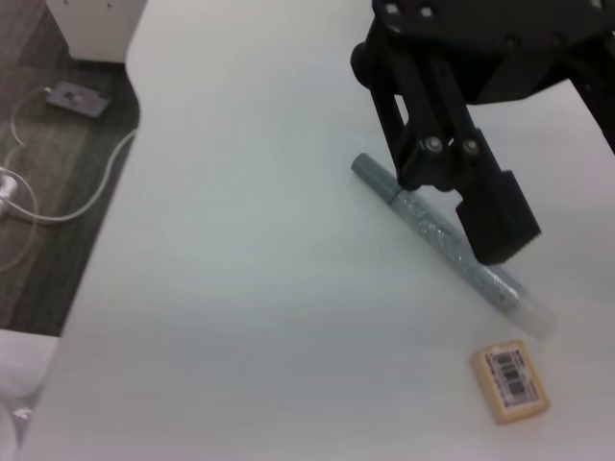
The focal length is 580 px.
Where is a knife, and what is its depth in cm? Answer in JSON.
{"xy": [442, 235], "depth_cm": 29.5}
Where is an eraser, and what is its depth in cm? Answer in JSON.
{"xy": [509, 381], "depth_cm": 25.6}
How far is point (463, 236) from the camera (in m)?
0.296
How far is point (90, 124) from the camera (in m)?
1.333
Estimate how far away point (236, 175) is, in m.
0.328
